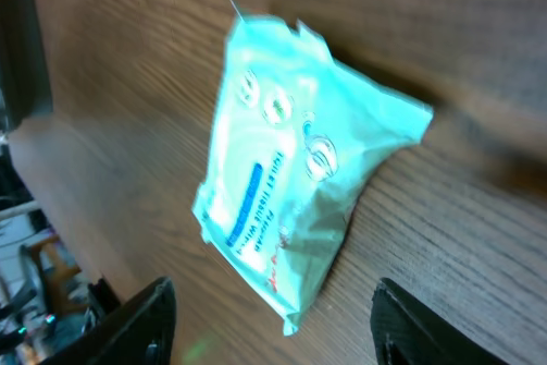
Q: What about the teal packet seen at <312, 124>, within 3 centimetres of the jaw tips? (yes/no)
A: No
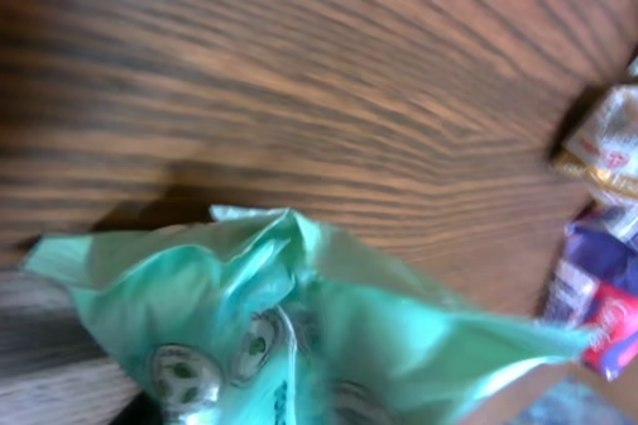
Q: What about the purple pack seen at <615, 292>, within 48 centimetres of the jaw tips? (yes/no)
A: Yes
